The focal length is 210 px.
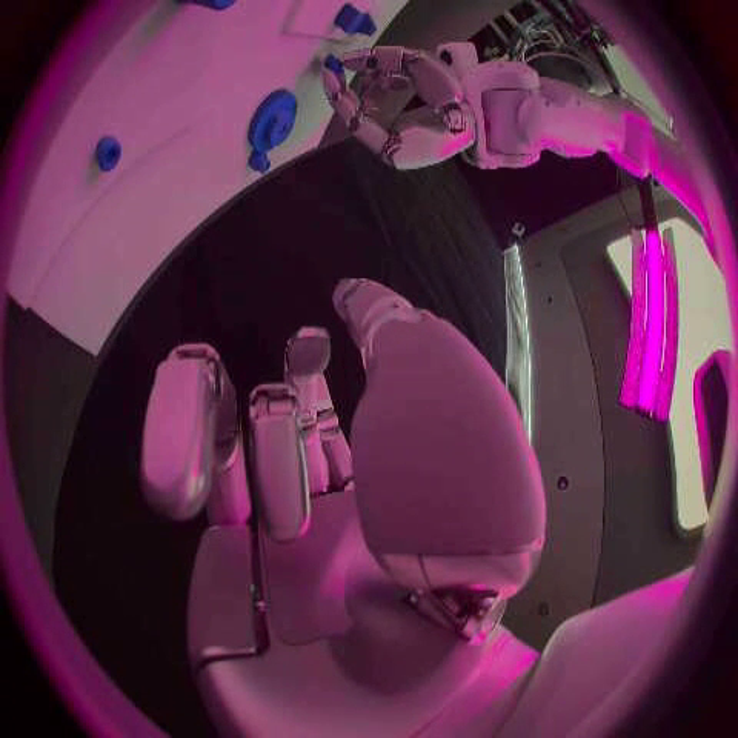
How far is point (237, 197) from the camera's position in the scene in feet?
0.64

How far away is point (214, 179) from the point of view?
14.0cm

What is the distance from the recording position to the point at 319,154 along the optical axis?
0.967 ft

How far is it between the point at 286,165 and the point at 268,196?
0.06m

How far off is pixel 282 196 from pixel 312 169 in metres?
0.09

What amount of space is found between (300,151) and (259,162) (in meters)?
0.12

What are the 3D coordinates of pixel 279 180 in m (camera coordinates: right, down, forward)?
(-0.127, -0.223, 0.245)

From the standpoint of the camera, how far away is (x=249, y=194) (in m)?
0.22

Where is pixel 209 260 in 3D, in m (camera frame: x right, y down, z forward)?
(-0.177, -0.099, 0.186)

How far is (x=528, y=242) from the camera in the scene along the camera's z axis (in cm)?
214.9

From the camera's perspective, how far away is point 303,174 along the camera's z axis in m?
0.28

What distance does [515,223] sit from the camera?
2076 millimetres

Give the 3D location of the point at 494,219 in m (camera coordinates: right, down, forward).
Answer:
(1.671, -1.546, 2.117)

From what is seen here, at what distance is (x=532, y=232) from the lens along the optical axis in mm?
2055

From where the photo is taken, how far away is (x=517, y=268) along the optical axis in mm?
2150
